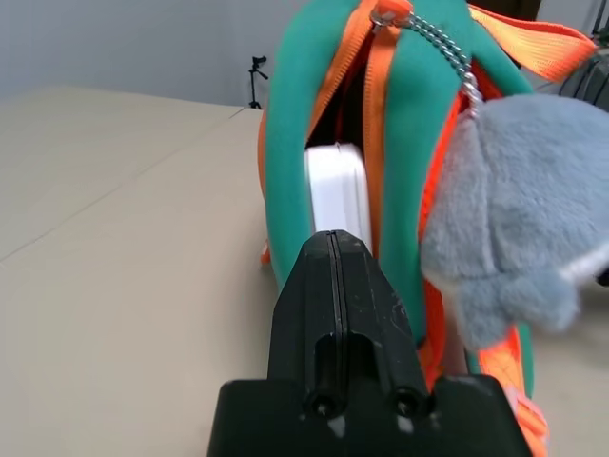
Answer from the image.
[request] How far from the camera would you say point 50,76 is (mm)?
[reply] approx. 1345 millimeters
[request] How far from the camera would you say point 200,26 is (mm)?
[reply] approx. 2019 millimeters
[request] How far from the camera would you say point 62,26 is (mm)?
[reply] approx. 1344 millimeters
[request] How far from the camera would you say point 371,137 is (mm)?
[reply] approx. 167 millimeters
